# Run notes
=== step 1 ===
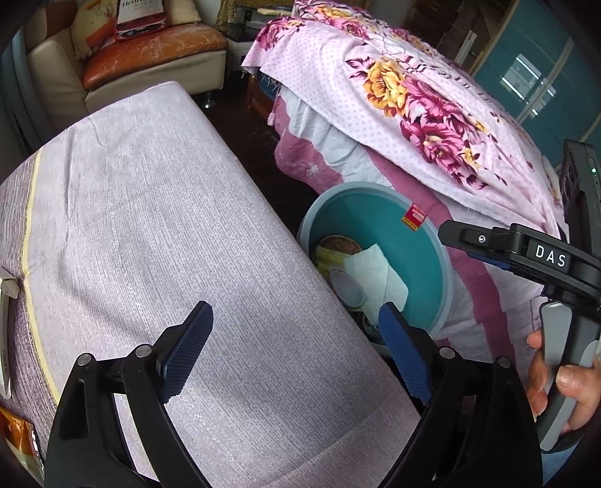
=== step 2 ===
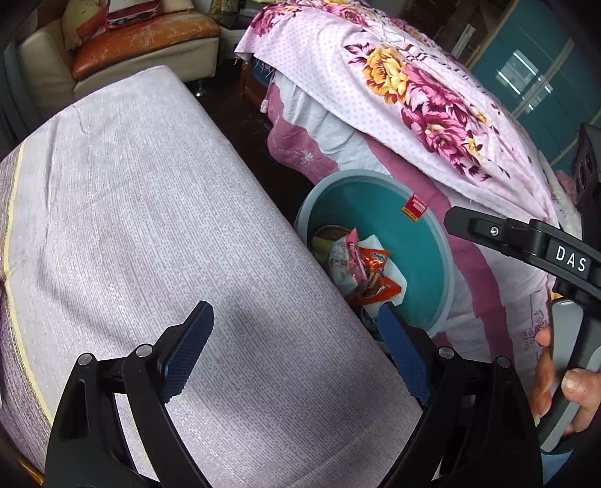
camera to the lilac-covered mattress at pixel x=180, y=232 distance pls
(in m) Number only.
0.144
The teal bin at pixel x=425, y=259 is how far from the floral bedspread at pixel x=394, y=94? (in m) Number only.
0.266
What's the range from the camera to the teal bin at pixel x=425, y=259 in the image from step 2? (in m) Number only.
0.322
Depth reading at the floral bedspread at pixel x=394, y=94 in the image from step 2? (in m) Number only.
0.279
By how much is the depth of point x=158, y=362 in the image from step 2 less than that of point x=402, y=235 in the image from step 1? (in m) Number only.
0.295
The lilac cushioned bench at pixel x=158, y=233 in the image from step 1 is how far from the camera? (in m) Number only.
0.161
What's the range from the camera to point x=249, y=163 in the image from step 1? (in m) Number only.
0.906
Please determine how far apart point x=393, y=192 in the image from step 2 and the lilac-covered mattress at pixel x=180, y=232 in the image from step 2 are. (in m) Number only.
0.290
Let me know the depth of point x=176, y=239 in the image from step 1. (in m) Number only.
0.163
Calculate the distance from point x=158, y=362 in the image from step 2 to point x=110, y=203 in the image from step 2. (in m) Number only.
0.140
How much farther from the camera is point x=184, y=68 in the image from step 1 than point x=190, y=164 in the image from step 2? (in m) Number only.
0.503
